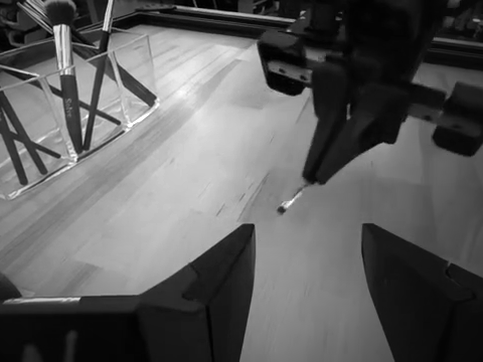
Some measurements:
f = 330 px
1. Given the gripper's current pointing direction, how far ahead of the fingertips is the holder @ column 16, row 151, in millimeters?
141 mm along the approach axis.
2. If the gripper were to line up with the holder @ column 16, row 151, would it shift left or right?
Easy: left.
